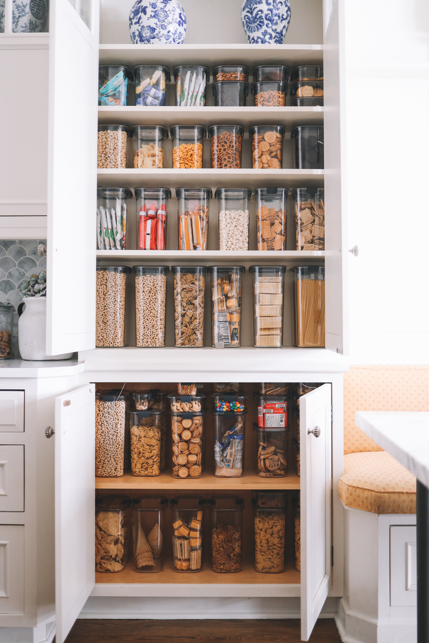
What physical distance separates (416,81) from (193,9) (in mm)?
1131

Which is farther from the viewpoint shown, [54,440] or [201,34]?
[201,34]

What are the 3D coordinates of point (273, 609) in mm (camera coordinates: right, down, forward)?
(241, 1174, 1744)

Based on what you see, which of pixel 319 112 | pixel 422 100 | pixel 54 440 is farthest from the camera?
pixel 422 100

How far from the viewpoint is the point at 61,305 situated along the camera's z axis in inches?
57.2

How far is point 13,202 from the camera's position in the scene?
1.79 m

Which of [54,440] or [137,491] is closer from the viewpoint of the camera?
[54,440]

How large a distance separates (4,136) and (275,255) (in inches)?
48.5

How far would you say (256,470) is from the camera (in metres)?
1.85

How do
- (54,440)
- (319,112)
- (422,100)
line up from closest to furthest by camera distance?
(54,440)
(319,112)
(422,100)

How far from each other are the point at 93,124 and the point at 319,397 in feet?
4.49

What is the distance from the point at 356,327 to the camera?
2131 millimetres

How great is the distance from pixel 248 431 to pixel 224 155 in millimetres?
1216

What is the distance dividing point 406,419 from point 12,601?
1441mm

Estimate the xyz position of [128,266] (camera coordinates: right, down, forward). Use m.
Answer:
(-0.39, -0.25, 1.93)

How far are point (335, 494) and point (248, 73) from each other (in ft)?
5.99

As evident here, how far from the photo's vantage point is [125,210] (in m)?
1.79

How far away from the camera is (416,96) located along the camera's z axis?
2115 millimetres

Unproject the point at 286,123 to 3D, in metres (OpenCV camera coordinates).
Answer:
(0.31, -0.85, 1.84)

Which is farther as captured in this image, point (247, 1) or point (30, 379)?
point (247, 1)

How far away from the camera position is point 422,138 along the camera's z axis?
6.95 ft

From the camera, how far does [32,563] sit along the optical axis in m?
1.48

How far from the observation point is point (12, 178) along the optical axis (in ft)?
5.88
